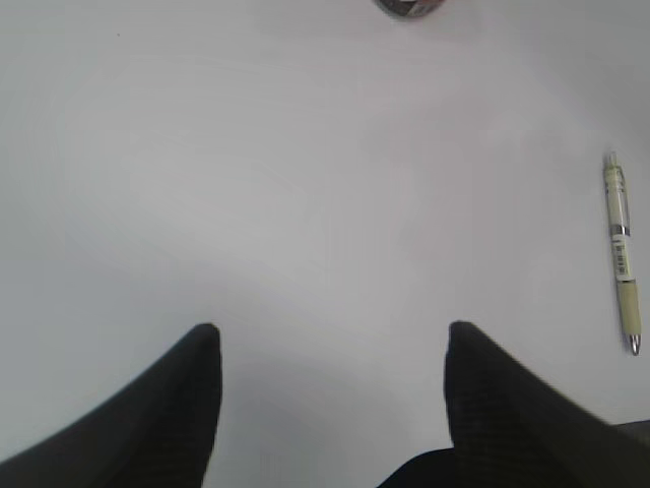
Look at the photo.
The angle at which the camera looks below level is 77°.
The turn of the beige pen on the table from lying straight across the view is 86°.
